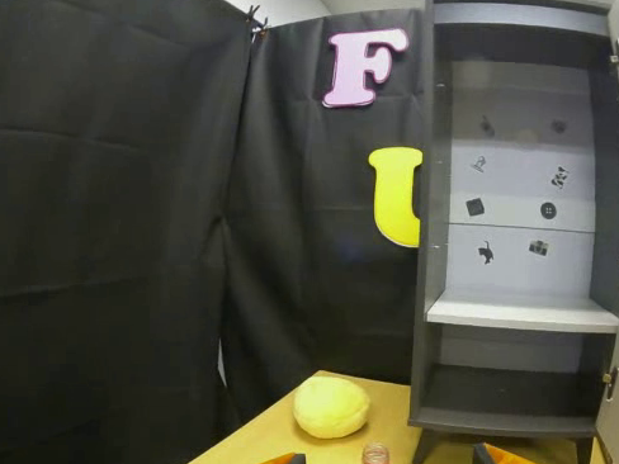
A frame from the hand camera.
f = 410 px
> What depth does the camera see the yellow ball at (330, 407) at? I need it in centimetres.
Estimated at 70.0 centimetres.
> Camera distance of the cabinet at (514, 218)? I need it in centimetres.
76.1 centimetres from the camera.
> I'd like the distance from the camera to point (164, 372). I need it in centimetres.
Around 112.6 centimetres.
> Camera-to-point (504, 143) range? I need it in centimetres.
The depth is 77.8 centimetres.
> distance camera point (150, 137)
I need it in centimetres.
107.6 centimetres, roughly.
